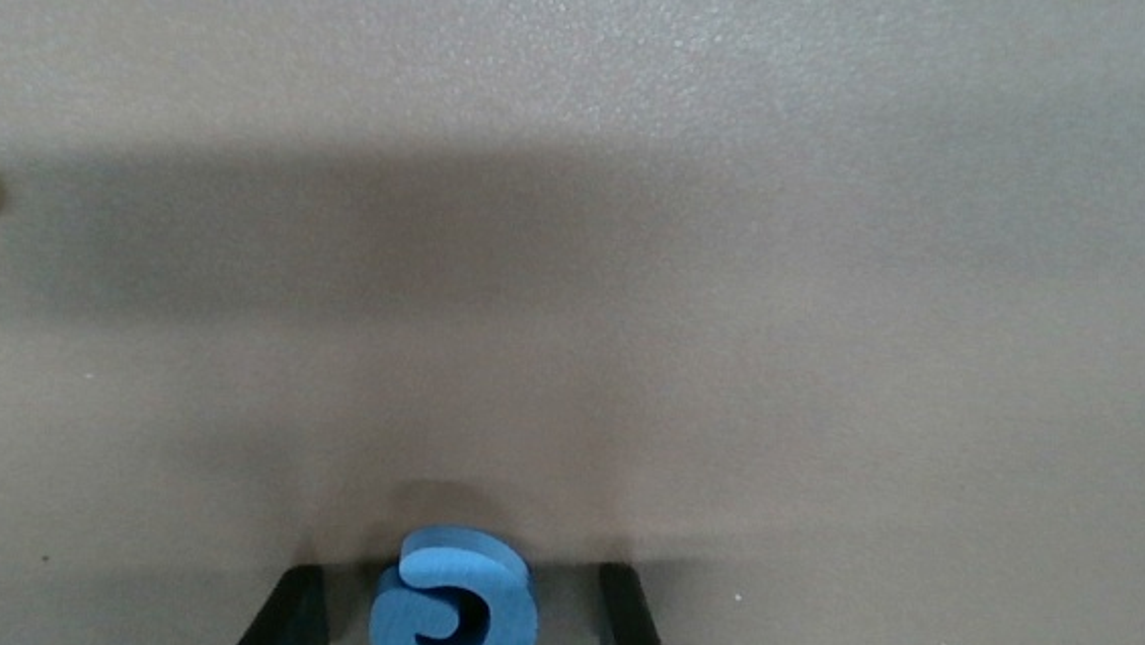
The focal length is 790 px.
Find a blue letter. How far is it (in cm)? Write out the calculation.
Location: (450, 611)
Opposite edges: (371, 612), (538, 612)
Size in the image = 538 - 371 = 167 px
Real size ~ 3.1 cm
Depth = focal length * real size / size in the image = 790 * 3.1 / 167 = 14.7 cm
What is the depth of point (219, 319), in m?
0.139
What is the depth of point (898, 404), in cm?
14.4
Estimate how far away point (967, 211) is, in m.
0.136
